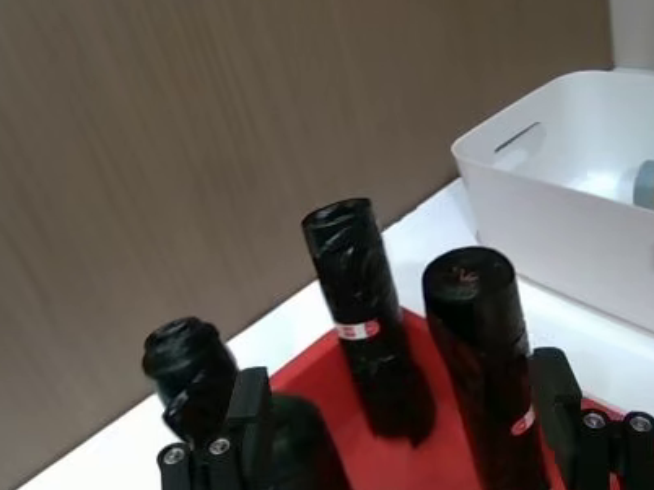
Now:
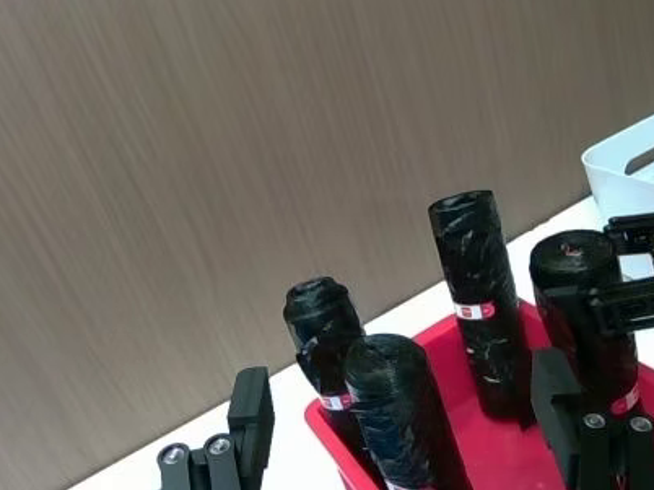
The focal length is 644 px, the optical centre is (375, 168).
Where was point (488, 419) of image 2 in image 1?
[377, 438]
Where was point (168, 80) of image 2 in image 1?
out of view
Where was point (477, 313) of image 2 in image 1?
[361, 332]
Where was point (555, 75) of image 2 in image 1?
[417, 60]
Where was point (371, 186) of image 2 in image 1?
[230, 189]
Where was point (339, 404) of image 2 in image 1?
hidden
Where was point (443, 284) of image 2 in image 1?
[312, 285]
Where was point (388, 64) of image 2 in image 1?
[242, 54]
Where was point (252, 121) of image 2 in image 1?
[86, 126]
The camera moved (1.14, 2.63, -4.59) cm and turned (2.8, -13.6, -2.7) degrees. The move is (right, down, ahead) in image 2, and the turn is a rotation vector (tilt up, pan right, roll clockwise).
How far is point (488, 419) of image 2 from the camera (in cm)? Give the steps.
In image 1: (377, 438)
Lens distortion: small
Without the rotation = (377, 438) rotated by (-2.8, 13.6, 2.7) degrees = (520, 488)
Shift in y = 488 - 419 = 69 px
Pixels from centre = 488 - 168 = 320 px
Depth = (focal length · move down - pixels from centre · move ahead) / shift = (644 · 2.63 - 320 · (-4.59)) / 69 = (1693.72 - (-1468.8)) / 69 = 3162.52 / 69 = 45.8 cm
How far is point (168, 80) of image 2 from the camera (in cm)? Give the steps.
In image 1: out of view, so can't triangulate
Depth by eye ≈ 51.6 cm
